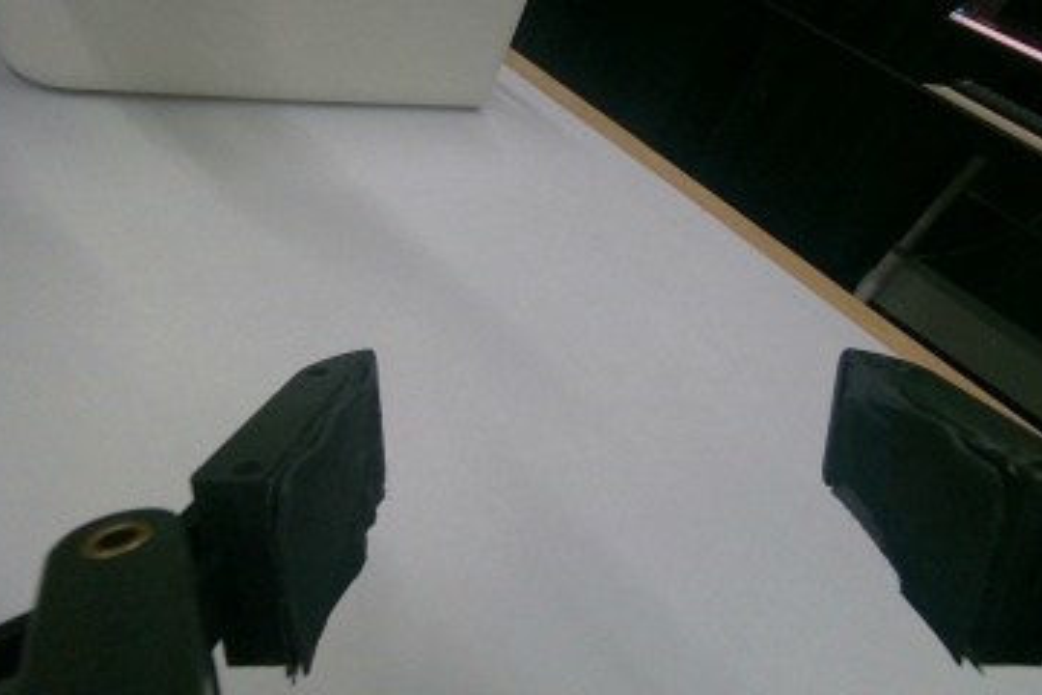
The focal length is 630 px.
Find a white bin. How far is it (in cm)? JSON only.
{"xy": [247, 50], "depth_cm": 30.6}
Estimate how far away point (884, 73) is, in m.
1.024
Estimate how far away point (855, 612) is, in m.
0.221
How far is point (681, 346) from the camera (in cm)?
31.0
